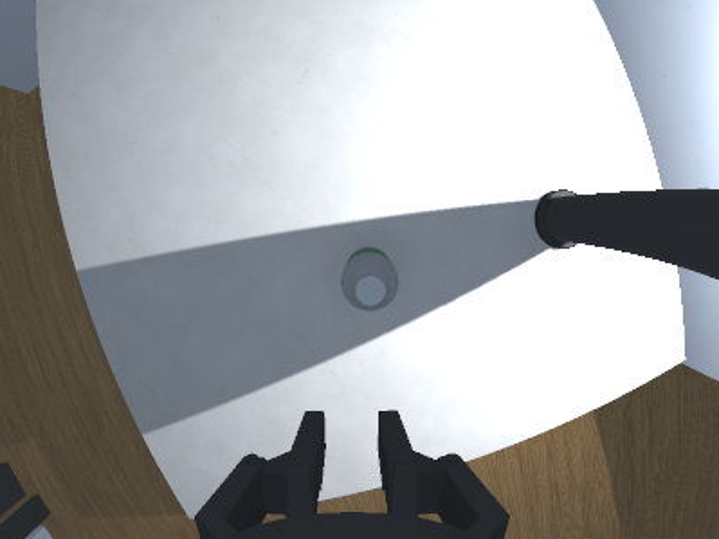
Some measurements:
tool-frame move to the bottle:
right 1.9 cm; up 1.9 cm; forward 24.8 cm
